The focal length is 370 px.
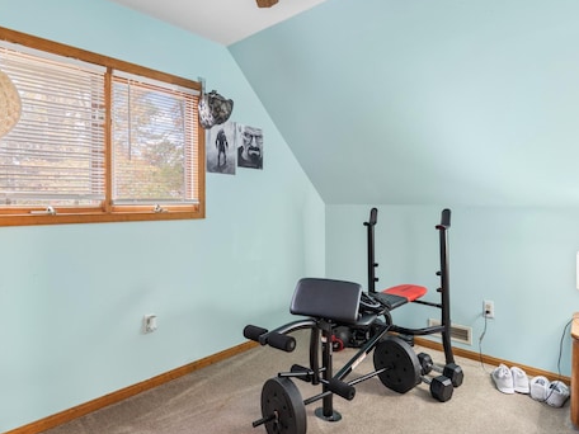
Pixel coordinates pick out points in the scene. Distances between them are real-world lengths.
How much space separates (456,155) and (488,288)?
111 cm

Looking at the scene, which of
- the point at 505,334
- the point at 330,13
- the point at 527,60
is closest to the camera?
the point at 527,60

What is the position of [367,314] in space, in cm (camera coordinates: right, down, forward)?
(51, 62, 241)

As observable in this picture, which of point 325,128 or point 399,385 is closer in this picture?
point 399,385

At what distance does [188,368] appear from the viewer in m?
2.97

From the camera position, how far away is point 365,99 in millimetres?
2718

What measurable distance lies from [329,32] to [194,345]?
252cm

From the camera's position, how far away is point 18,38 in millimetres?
2108

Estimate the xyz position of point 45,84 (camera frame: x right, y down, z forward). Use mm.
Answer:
(-1419, -779, 2245)

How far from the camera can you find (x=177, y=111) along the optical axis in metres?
2.85

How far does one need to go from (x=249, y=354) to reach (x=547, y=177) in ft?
8.79

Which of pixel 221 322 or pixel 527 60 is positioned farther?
pixel 221 322

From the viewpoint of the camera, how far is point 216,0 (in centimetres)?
236

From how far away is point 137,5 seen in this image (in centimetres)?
248

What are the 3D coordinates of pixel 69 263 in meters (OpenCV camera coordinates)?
(-1.32, 0.27, 2.37)

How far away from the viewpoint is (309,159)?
12.0ft

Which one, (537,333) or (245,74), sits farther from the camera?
(245,74)

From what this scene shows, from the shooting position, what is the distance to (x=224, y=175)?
3142 mm

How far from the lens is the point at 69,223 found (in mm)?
2363

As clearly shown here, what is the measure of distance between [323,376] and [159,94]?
221 centimetres

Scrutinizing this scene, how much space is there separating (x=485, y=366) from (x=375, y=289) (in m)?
1.06

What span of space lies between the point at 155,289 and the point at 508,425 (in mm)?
2408

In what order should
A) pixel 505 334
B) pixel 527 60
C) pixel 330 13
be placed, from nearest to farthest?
pixel 527 60 → pixel 330 13 → pixel 505 334
